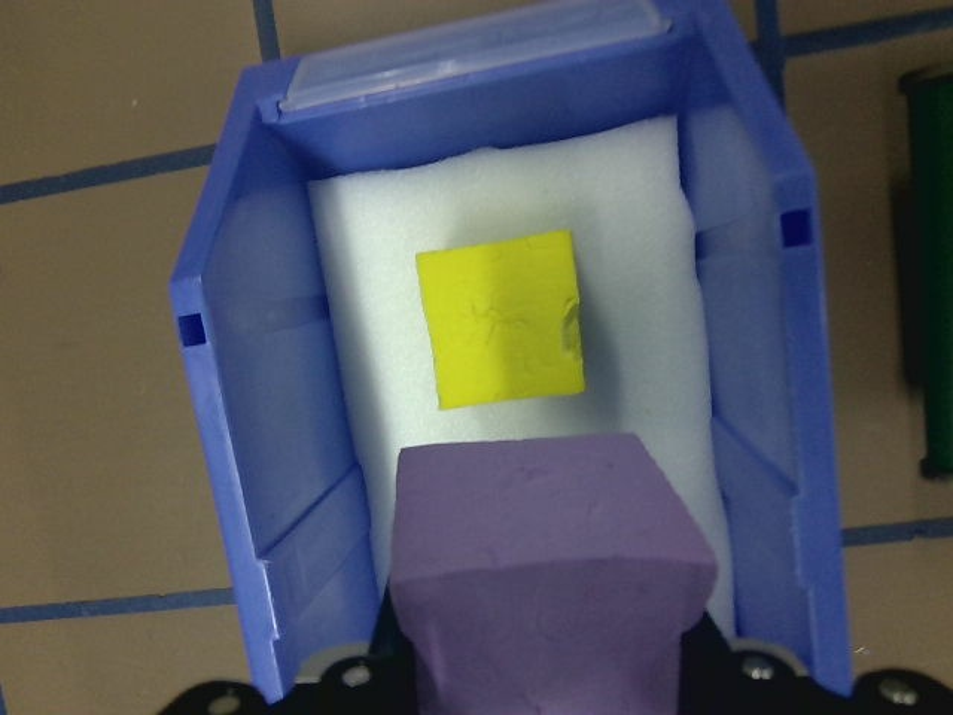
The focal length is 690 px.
(1) A robot must reject the incorrect claim about distance to the camera. Which does it reject: the yellow foam cube @ 501,301 is nearer or the purple block @ 554,572 is nearer?
Solution: the yellow foam cube is nearer
(2) Moving straight at a fixed speed, which of the yellow foam cube @ 501,301 or the purple block @ 554,572 would take the camera more seconds to touch?
Solution: the yellow foam cube
